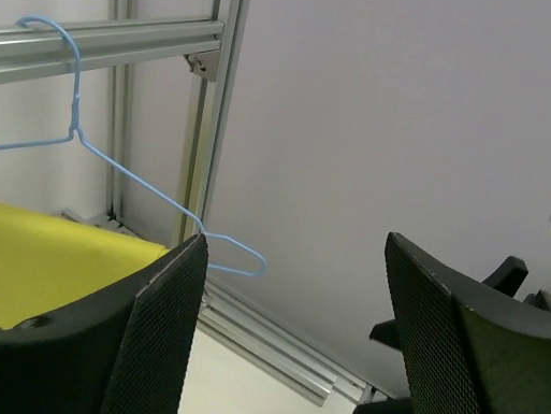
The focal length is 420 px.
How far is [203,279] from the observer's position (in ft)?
0.482

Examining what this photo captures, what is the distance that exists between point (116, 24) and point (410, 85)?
0.355m

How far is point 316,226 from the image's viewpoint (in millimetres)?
696

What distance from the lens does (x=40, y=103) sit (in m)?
0.689

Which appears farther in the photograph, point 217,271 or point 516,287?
point 217,271

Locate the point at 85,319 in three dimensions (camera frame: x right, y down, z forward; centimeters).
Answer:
(-3.5, 2.1, 7.9)

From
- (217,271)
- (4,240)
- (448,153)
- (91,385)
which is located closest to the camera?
(91,385)

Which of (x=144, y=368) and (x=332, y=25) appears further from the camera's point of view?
(x=332, y=25)

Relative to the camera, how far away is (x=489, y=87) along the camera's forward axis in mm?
488

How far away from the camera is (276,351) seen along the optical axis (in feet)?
2.311

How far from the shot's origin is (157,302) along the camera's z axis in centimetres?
10.2

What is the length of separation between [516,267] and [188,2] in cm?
60.4

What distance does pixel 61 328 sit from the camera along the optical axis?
0.073 meters

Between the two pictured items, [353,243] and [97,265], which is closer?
[97,265]

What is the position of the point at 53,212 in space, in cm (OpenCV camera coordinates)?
(-42.5, 1.0, 82.6)

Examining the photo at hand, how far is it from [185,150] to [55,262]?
0.224m

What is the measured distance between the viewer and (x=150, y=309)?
0.098 metres

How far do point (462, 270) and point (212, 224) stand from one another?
17.81 inches

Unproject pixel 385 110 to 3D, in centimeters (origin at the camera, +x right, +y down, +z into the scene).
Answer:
(15.0, -13.3, 56.3)

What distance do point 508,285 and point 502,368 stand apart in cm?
25.5

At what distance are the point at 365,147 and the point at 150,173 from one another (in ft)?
1.526

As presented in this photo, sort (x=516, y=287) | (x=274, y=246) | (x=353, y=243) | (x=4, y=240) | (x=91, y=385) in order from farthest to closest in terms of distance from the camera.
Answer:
(x=274, y=246) > (x=353, y=243) > (x=4, y=240) > (x=516, y=287) > (x=91, y=385)

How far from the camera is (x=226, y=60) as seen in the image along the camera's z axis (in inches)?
19.75
